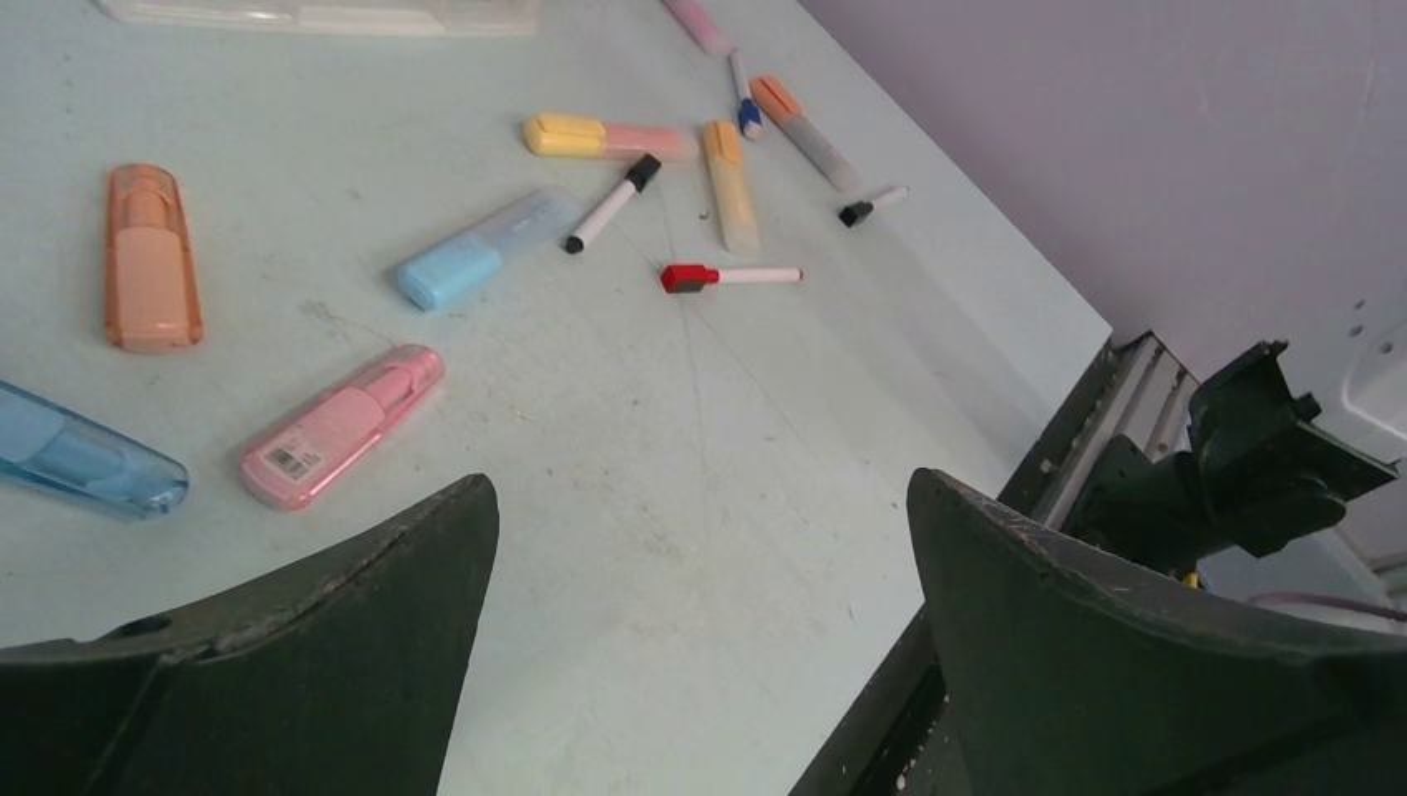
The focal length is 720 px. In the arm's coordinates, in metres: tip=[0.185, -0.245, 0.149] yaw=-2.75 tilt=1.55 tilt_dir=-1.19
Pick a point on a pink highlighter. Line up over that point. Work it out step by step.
Pink highlighter: pixel (339, 423)
Where the gripper would land: (511, 675)
Error right in the image ≈ -0.079 m
Error up in the image ≈ 0.073 m
Image right, in the arm's axes = (cos(yaw), sin(yaw)) = (cos(-2.75), sin(-2.75)) = (-0.924, -0.382)
Image up, in the arm's axes = (-sin(yaw), cos(yaw)) = (0.382, -0.924)
Move = error right · image right + error up · image up = -0.079 · (-0.924, -0.382) + 0.073 · (0.382, -0.924) = (0.101, -0.037) m
New position = tip + move = (0.185, -0.245) + (0.101, -0.037) = (0.286, -0.282) m
Length of the move = √(0.101² + (-0.037)²) = 0.108 m
Lined up before moving (within 0.02 m)? 0.108 ≥ 0.02, so no
